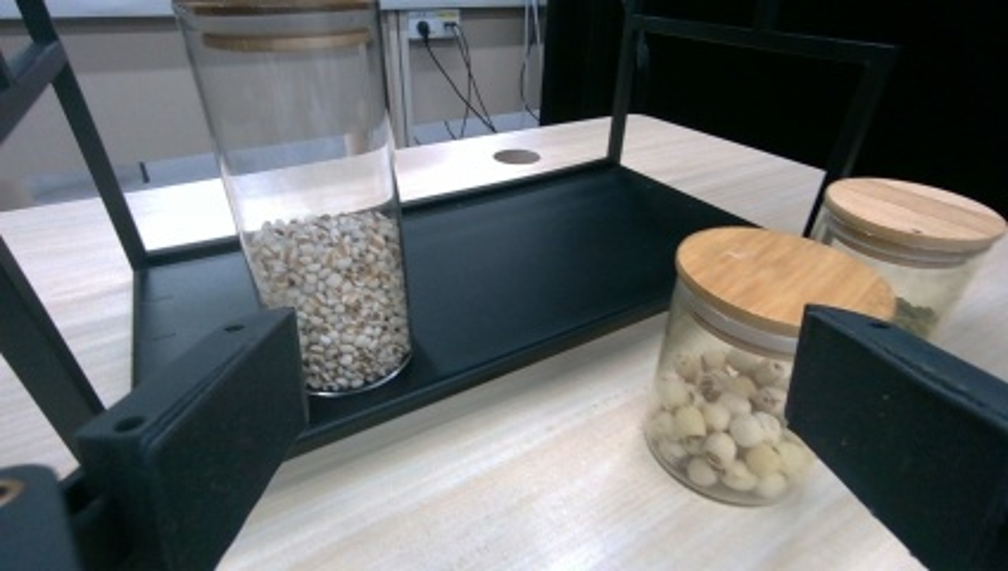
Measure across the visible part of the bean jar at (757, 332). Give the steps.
True span ≈ 11.0 cm
Edges: (682, 484), (805, 238)
Apparent span = √((805 − 682)² + (484 − 238)²) = 275 px
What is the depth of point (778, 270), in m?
0.182
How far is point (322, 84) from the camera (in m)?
0.172
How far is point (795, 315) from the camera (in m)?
0.158
